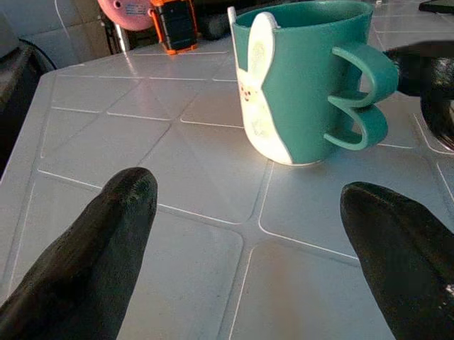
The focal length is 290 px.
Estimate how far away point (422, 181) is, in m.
0.173
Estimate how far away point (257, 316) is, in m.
0.124
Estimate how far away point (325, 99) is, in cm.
15.5
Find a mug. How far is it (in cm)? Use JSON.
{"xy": [305, 54], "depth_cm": 14.1}
